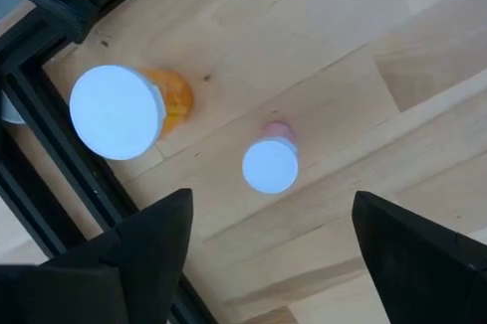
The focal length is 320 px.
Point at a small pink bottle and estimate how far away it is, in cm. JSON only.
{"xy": [271, 160], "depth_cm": 15.0}
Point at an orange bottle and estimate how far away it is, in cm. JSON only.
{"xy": [127, 108], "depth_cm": 14.9}
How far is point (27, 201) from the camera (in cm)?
22.8
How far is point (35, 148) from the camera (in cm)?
23.8
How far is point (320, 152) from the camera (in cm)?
20.9
